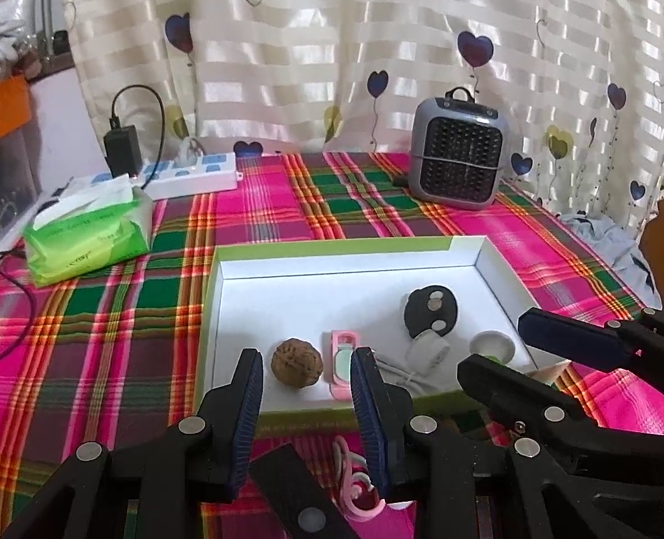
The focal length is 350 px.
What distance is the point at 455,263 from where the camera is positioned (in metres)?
0.315

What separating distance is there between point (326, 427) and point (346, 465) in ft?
0.091

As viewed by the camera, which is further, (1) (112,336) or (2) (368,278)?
(2) (368,278)

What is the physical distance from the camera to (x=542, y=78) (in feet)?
1.510

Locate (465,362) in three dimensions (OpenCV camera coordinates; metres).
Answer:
(0.053, 0.036, 0.127)

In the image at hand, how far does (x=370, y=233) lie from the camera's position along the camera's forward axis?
36.1 cm

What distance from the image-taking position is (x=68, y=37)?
0.300 meters

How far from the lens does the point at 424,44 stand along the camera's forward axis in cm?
44.6

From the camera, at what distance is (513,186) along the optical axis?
513mm

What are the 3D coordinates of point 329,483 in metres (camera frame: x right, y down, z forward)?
(0.001, 0.117, 0.164)

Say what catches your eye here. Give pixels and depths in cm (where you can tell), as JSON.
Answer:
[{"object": "brown wrinkled walnut", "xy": [296, 362], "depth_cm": 20.2}, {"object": "flat black strap", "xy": [306, 505], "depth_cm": 13.7}, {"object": "pink clip-like gadget", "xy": [341, 364], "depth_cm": 20.3}, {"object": "pink looped cord", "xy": [351, 490]}]

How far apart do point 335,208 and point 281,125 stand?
0.195m

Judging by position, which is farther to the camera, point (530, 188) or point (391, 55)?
point (530, 188)

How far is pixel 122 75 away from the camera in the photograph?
0.365m

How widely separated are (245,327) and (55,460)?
17.1cm

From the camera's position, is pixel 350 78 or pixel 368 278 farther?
pixel 350 78

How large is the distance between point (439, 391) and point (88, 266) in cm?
31.7

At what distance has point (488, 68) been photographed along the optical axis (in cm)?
47.9
